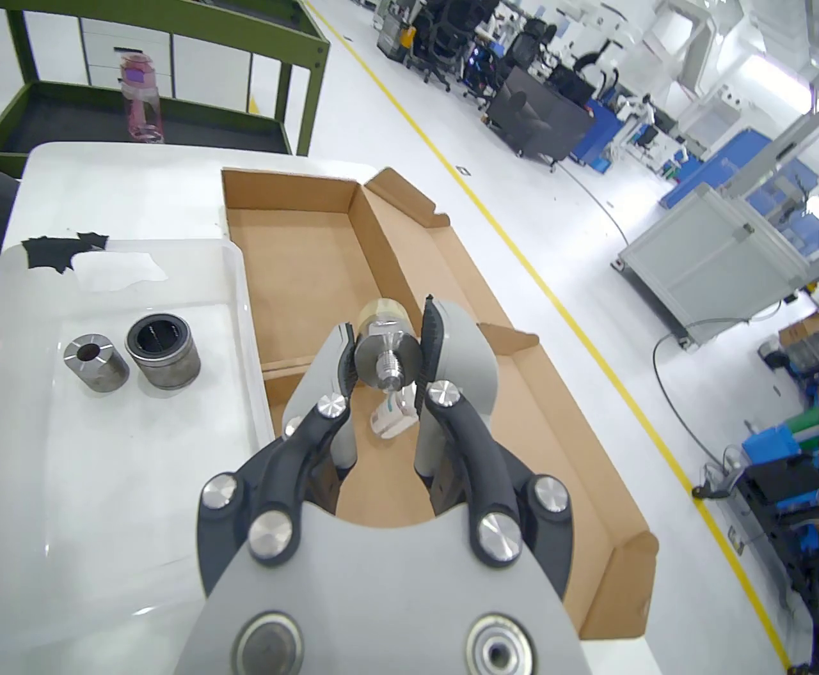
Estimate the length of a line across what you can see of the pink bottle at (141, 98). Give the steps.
Physical size ≈ 7.3 cm
Endpoints: (124, 101), (158, 96)
Size in the image = √((158 − 124)² + (101 − 96)²) = 34 px
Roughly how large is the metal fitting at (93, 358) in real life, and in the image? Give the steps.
Physical size ≈ 6.0 cm
Endpoints: (74, 339), (121, 386)
Size in the image = √((121 − 74)² + (386 − 339)²) = 66 px
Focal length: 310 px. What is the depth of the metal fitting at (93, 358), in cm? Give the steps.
Distance = focal length × physical size / size in the image = 310 × 6.0 / 66 = 28.2 cm
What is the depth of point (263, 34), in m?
0.518
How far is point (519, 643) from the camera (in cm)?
4.4
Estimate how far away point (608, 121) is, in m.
3.680
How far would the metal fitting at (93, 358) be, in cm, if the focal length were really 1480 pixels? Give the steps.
Distance = focal length × physical size / size in the image = 1480 × 6.0 / 66 = 134.5 cm
